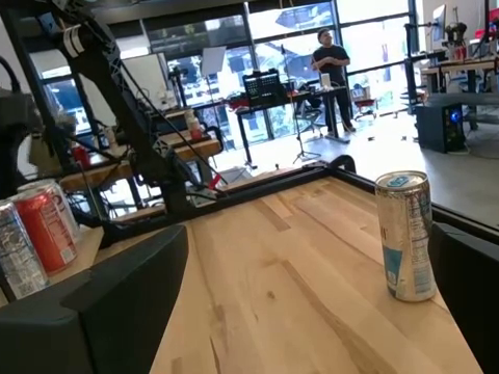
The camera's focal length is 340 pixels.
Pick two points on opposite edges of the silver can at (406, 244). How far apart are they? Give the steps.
True span: about 13.9 cm
Edge pixels: (401, 171), (410, 301)
Span in pixels = sqrt((410 - 401)^2 + (301 - 171)^2) = 130 px
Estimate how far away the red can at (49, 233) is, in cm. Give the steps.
True span: about 12.3 cm
Edge pixels: (29, 191), (65, 266)
Span in pixels = sqrt((65 - 29)^2 + (266 - 191)^2) = 83 px
Distance = focal length * true span / span in pixels = 340 * 12.3 / 83 = 50.4 cm
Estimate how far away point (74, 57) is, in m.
0.55
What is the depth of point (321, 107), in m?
4.22
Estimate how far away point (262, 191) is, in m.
0.80
